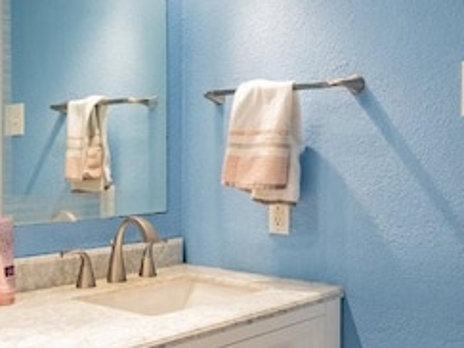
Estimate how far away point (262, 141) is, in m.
1.681
